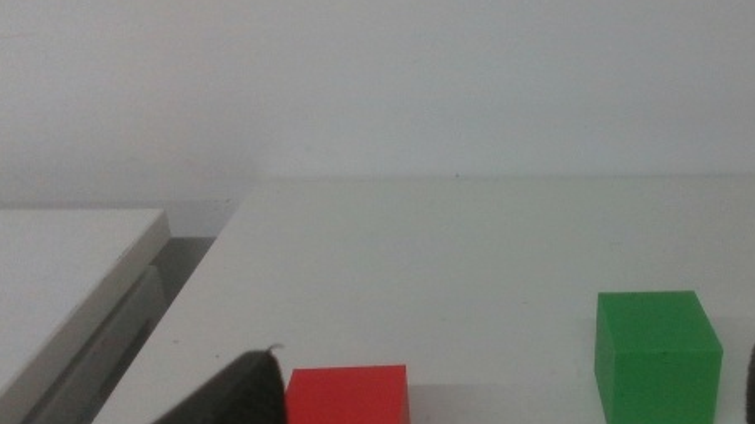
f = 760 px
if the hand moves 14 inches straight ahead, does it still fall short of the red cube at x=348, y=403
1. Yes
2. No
2.
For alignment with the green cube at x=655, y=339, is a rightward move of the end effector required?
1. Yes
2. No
1.
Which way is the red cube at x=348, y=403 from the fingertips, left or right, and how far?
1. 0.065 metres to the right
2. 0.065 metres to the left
2.
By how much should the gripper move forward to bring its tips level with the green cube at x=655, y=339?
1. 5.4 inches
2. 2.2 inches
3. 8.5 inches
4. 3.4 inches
3.
